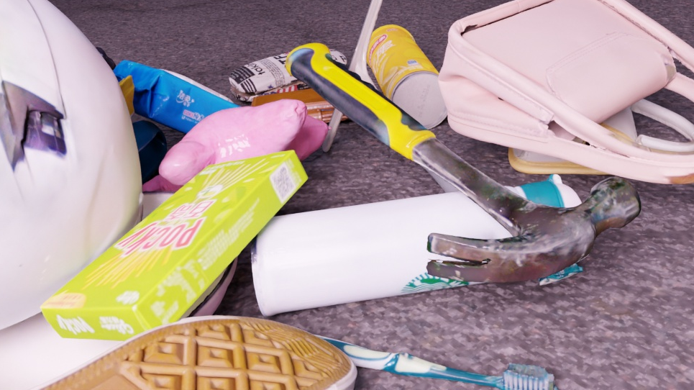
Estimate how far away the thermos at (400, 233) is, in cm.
45.3
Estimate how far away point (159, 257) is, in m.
0.40
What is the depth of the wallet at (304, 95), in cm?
77.2
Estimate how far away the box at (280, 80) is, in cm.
87.3
